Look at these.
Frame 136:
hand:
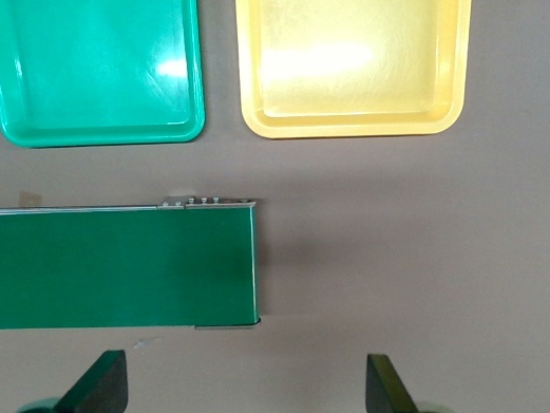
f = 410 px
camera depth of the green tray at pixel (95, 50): 50.3 centimetres.
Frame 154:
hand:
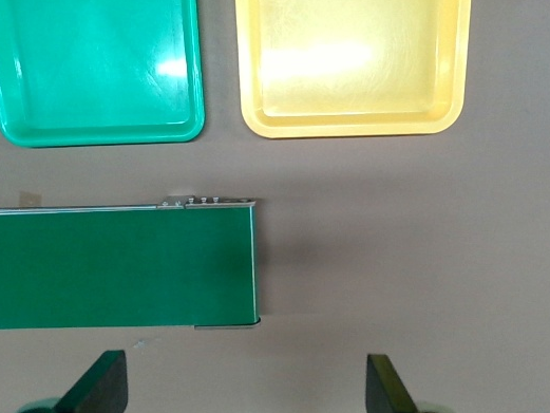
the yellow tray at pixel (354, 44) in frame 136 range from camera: 49.7 centimetres.
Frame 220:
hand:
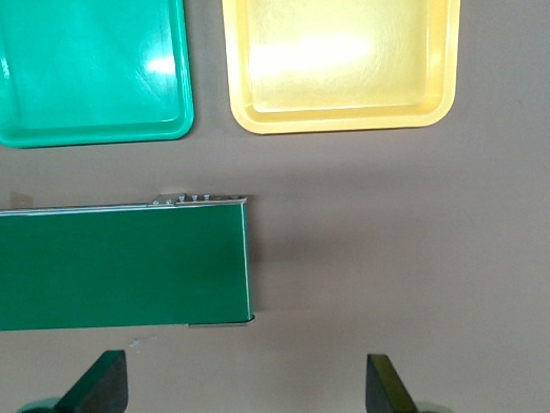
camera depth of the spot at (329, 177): 53.2 centimetres.
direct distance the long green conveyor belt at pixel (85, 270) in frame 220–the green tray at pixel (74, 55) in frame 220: 26.2 centimetres.
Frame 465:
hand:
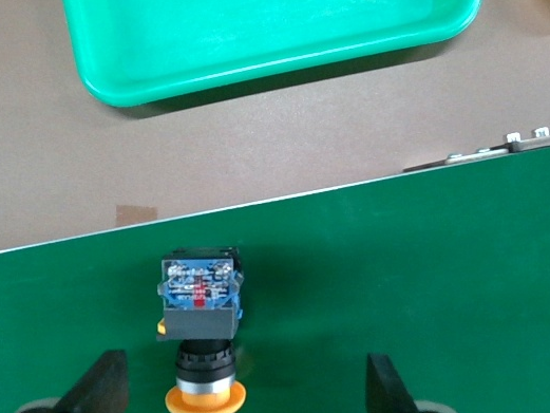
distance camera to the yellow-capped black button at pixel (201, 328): 17.0 centimetres.
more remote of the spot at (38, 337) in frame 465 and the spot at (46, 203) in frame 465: The spot at (46, 203) in frame 465.
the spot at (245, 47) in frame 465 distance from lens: 27.5 centimetres.
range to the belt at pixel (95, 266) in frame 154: 49.0 centimetres.
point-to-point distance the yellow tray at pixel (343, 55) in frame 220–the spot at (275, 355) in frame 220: 42.1 centimetres.
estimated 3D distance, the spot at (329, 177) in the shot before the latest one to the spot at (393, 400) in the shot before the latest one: 42.9 centimetres.
